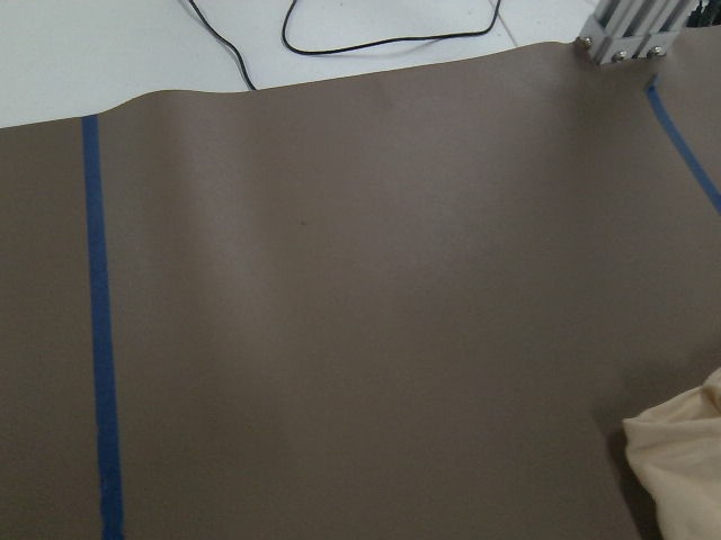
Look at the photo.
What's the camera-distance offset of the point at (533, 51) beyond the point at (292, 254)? 0.096 metres
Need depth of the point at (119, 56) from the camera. 0.520 metres
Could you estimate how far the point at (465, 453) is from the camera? 0.267 metres
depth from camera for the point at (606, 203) 0.348 metres
